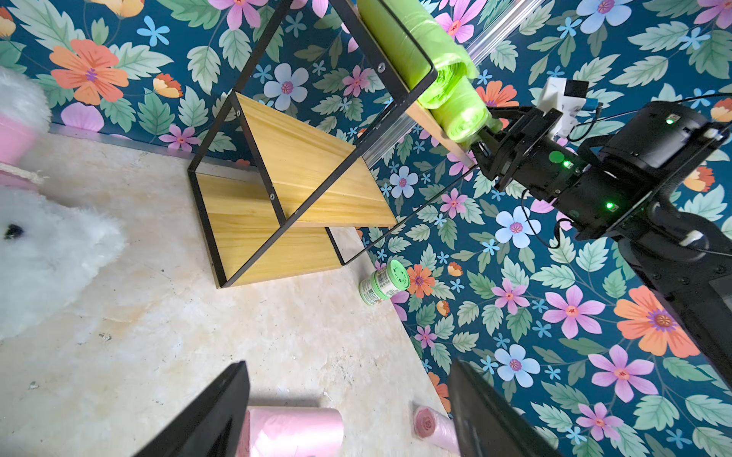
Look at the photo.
### From the camera's view, which side of the lime green roll @ x=461, y=116 should you push, right or left, to slide it toward the pink roll @ x=280, y=432?
right

### Which way should a wrist camera swing, left or right, to re-center its view from the pink roll @ x=280, y=432 to the lime green roll @ x=461, y=116?
right

